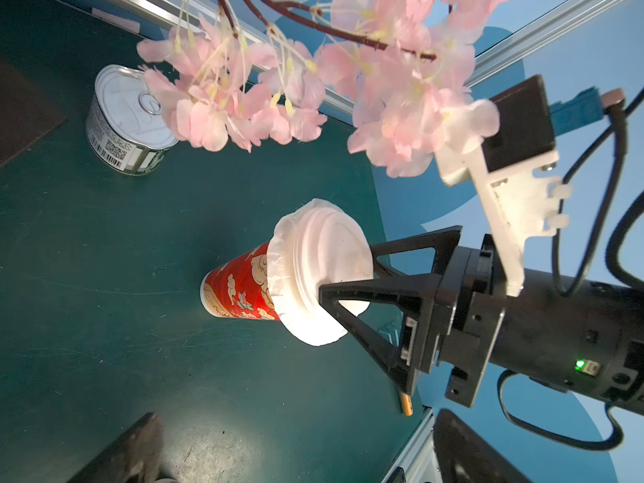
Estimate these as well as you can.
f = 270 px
From the fingertips, the distance to the grey can seen at (130, 136) comes to 26.3 centimeters.
